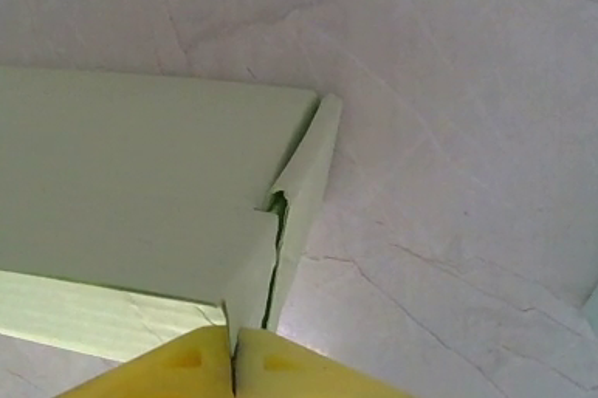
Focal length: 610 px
which direction should the robot hand go, and how much, to face the paper box near column 44, row 163 straight on
(in centimeters) Number only. Positive means right and down.
-4.3, -0.4
How far forward, along the gripper's axis, is the paper box near column 44, row 163 from the tips of the jaws, in centimeters? Number only.
5.6
